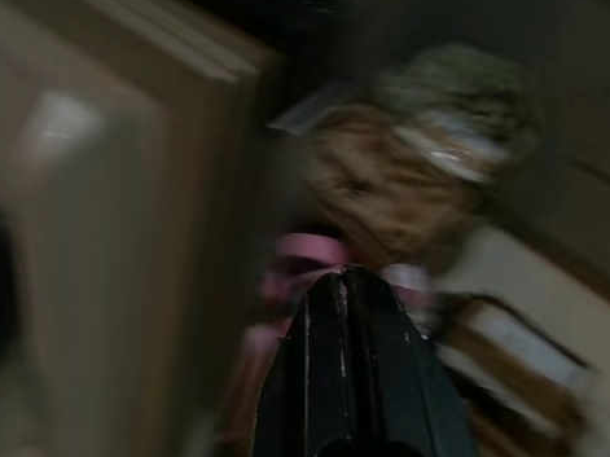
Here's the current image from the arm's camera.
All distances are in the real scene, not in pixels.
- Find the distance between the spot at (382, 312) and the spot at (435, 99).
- 96.4 cm.
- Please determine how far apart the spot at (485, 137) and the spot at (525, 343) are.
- 37.7 cm.
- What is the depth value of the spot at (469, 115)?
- 97.6 cm.
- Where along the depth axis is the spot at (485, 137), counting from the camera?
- 96.3 cm.
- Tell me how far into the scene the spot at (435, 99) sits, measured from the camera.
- 98.5 cm.
